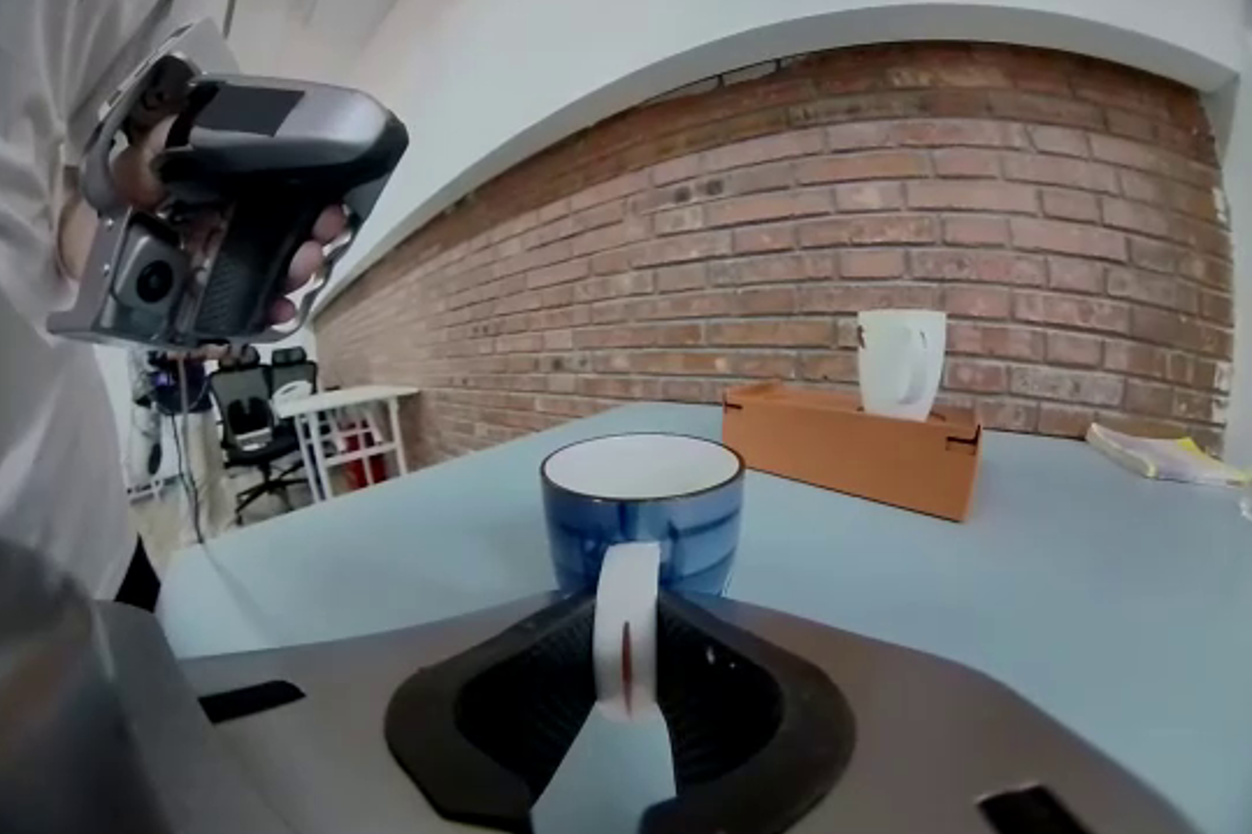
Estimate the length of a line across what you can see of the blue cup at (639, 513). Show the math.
True size ~ 7.0 cm
Endpoints: (544, 513), (742, 513)
Apparent size = 742 - 544 = 198 px
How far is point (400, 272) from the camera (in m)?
1.45
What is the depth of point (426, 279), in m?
1.30
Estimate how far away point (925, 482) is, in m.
0.22
